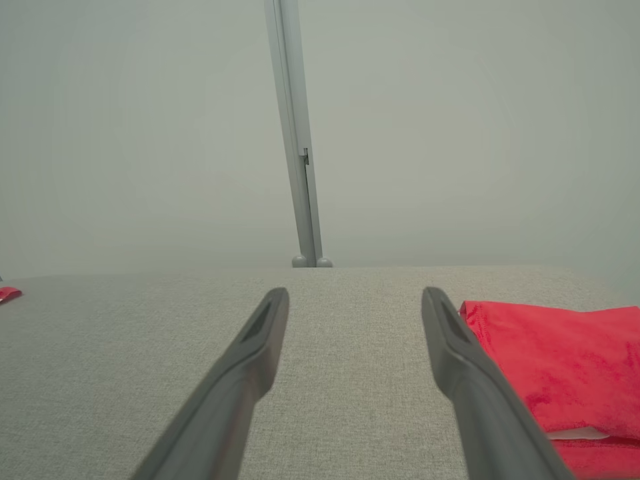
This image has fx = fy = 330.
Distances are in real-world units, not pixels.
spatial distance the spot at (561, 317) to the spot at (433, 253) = 48.3 cm.
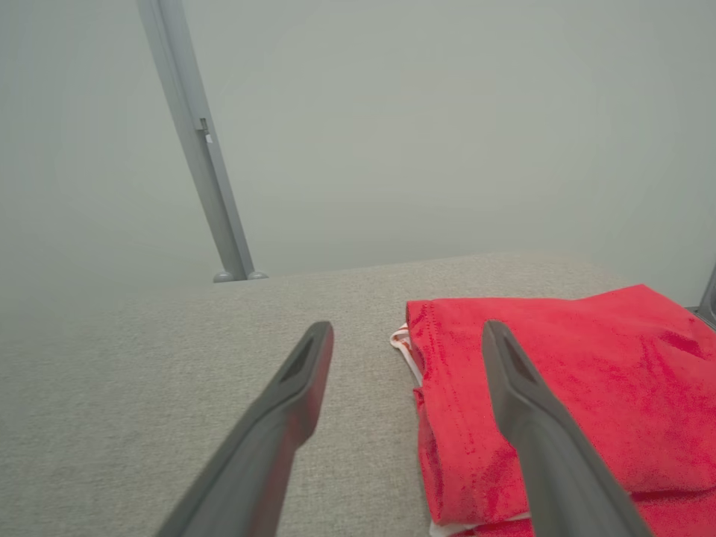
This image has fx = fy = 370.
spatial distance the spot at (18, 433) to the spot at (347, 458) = 19.8 cm.
